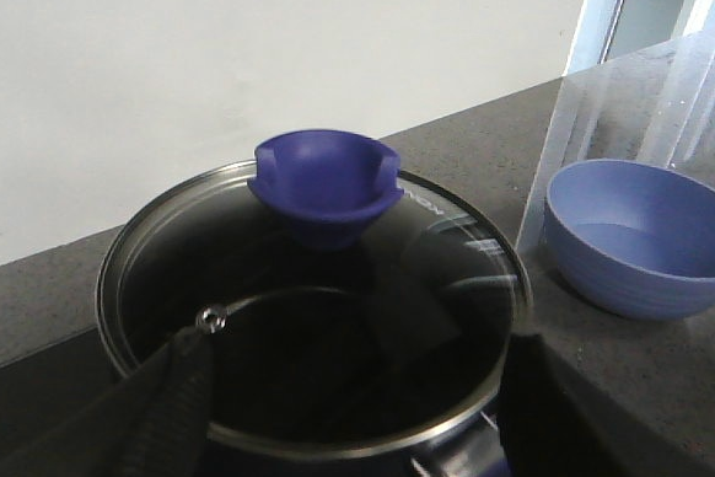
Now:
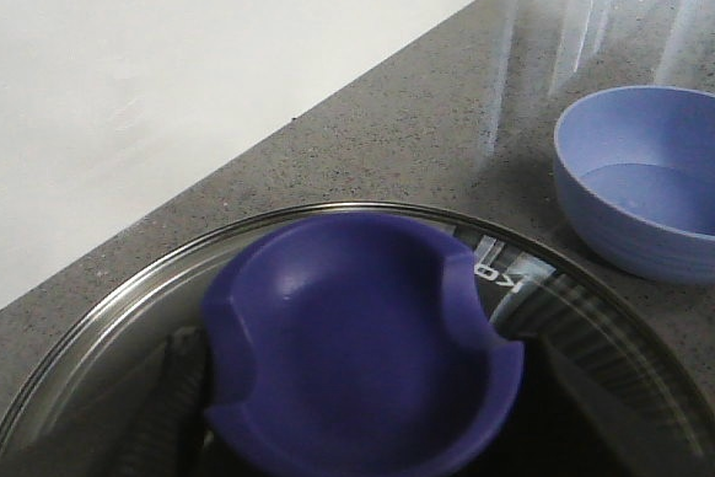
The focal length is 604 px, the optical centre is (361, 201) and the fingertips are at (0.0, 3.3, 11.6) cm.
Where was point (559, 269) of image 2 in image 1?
[480, 222]
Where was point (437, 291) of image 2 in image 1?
[376, 174]
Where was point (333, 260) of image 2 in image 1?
[328, 148]
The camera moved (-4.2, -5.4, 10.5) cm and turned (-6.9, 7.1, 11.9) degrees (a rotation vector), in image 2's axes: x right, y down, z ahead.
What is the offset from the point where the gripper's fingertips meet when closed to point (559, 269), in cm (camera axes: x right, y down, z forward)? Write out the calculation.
Same point in image 1: (480, 222)
Lens distortion: small
With the camera's turn undone = (480, 222) rotated by (6.9, -7.1, -11.9) degrees = (399, 133)
Shift in x = 399 − 559 = -160 px
Pixels from centre = 399 − 361 = 38 px
Depth = (focal length × move right − pixels from centre × move ahead) / shift = (604 × (-4.2) − 38 × 10.5) / (-160) = (-2536.8 − 399) / (-160) = -2935.8 / (-160) = 18.3 cm
Right of the camera = (x − centre x) × depth / focal length = (559 − 361) × 18.3 / 604 = 6.0 cm
Down from the camera = (y − centre y) × depth / focal length = (269 − 201) × 18.3 / 604 = 2.1 cm
From the fingertips = (right, down, depth) − fingertips = (6.0, 2.1, 18.3) − (0.0, 3.3, 11.6) = (6.0, -1.2, 6.7) cm
Between the fingers? no
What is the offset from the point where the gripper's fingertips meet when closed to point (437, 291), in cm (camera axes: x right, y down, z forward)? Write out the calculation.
Same point in image 1: (376, 174)
Lens distortion: small
With the camera's turn undone = (376, 174) rotated by (6.9, -7.1, -11.9) degrees = (287, 106)
Shift in y = 106 − 291 = -185 px
Pixels from centre = 106 − 201 = -95 px
Depth = (focal length × move down − pixels from centre × move ahead) / shift = (604 × (-5.4) − (-95) × 10.5) / (-185) = (-3261.6 − (-997.5)) / (-185) = -2264.1 / (-185) = 12.2 cm
Right of the camera = (x − centre x) × depth / focal length = (437 − 361) × 12.2 / 604 = 1.5 cm
Down from the camera = (y − centre y) × depth / focal length = (291 − 201) × 12.2 / 604 = 1.8 cm
From the fingertips = (right, down, depth) − fingertips = (1.5, 1.8, 12.2) − (0.0, 3.3, 11.6) = (1.5, -1.5, 0.6) cm
Between the fingers? maybe
